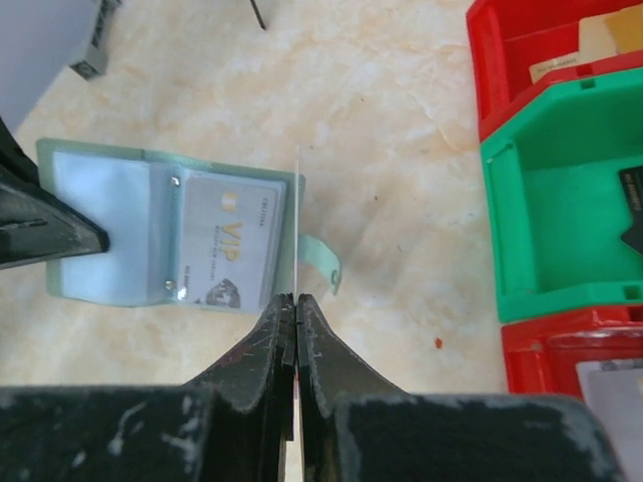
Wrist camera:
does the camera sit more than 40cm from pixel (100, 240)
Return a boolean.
False

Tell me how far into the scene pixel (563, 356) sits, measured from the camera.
25.8cm from the camera.

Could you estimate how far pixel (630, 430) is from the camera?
23.2cm or so.

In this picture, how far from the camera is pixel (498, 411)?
Looks like 3.3cm.

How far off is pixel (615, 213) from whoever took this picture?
Roughly 27.6cm from the viewpoint.

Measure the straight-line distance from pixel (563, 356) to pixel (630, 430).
Roughly 4.6cm.

